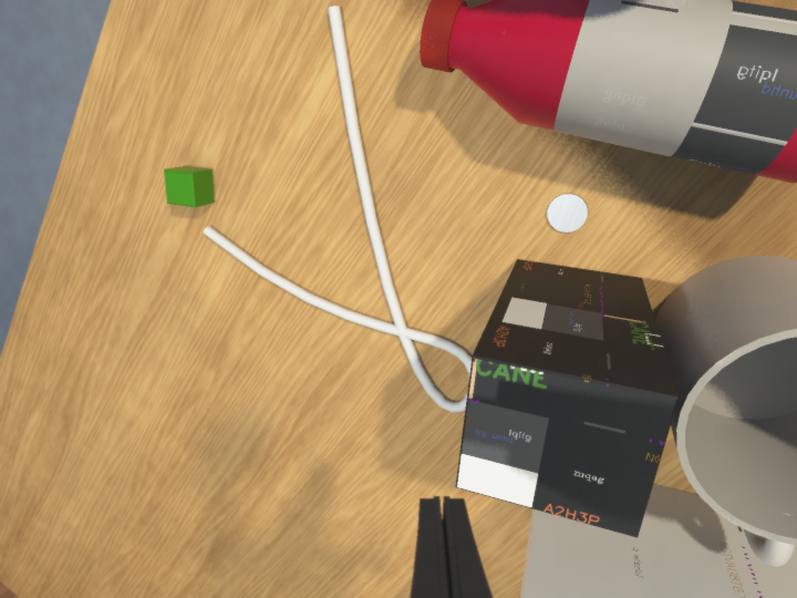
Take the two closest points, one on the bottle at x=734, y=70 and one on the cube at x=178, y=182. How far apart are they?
15.9 cm.
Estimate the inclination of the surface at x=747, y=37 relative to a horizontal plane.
32 degrees.
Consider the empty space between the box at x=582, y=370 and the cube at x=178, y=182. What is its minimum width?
19.9 cm.
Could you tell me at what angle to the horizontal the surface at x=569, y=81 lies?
18 degrees.
